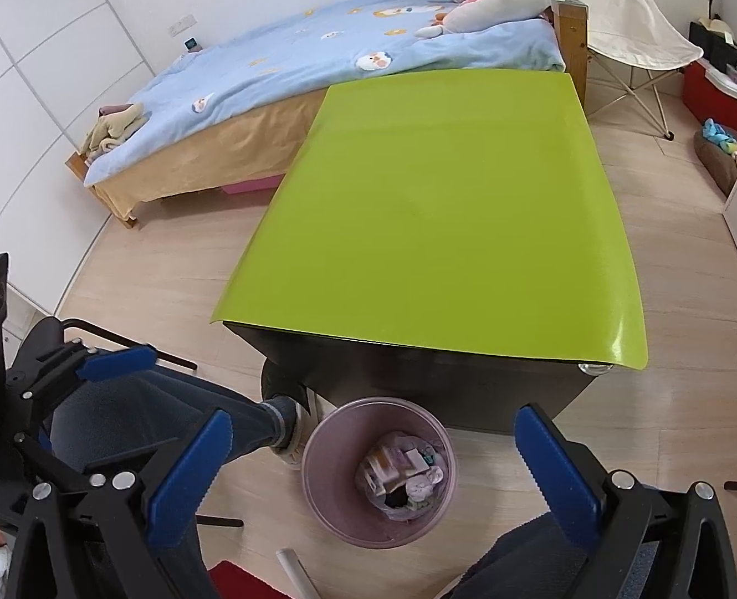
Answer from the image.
- How far back is the surface at (188, 162) relative to the white tube at (299, 569), as seen by the camera? (in inches)
= 18.3
- What's the distance from my viewpoint to the surface at (414, 397)? (in inches)
= 17.4
- Is the surface at (526, 443) nearer than 1.8 inches to the camera or not?
= No
